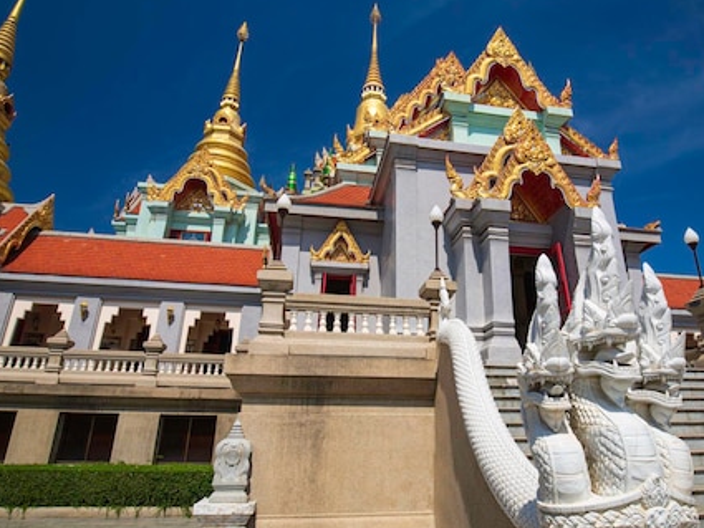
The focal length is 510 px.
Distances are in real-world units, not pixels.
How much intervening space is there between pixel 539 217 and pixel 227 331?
13580mm

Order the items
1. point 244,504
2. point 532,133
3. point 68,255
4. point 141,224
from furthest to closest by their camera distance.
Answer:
point 141,224, point 68,255, point 532,133, point 244,504

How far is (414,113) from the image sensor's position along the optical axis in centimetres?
1856

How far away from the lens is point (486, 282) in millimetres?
11781

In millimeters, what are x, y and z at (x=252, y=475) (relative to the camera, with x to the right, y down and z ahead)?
(-1219, 2635, 6492)

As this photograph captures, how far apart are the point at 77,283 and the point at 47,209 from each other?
15.5ft

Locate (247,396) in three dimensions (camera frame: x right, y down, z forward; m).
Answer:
(-1.35, 1.73, 6.82)

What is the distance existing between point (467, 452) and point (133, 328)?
19867mm

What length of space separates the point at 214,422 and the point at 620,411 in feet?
41.3

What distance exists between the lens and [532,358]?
3289 millimetres

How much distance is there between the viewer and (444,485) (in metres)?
6.03

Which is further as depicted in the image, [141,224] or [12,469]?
[141,224]

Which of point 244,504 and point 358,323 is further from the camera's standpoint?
point 358,323

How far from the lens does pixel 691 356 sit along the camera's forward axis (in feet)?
35.4

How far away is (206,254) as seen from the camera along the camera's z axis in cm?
2020

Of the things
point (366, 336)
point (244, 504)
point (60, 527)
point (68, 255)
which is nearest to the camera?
point (244, 504)

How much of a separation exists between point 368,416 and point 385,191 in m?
9.68

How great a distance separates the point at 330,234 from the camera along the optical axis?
1535 centimetres

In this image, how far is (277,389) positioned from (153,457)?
27.1ft

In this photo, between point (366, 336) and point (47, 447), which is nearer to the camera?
point (366, 336)

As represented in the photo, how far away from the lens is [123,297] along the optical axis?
18248 mm

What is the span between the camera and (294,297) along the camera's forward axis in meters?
7.79

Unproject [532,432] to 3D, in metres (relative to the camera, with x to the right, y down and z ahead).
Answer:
(1.15, 1.07, 3.17)
